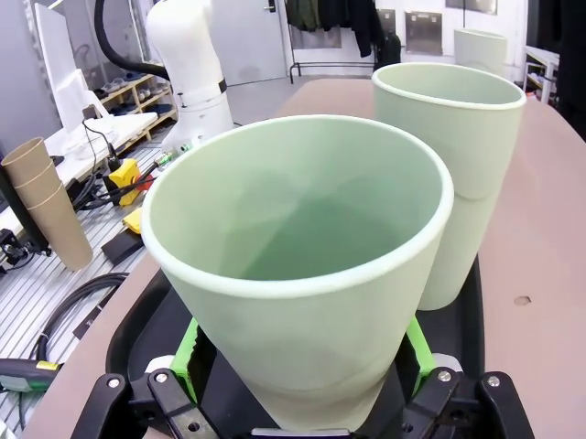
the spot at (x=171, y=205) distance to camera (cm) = 9.4
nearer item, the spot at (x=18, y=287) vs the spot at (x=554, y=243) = spot at (x=554, y=243)
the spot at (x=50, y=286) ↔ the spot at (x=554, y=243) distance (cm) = 76.8
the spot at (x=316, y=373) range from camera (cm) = 8.3
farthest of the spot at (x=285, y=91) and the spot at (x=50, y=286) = spot at (x=285, y=91)
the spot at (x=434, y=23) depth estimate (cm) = 292.6
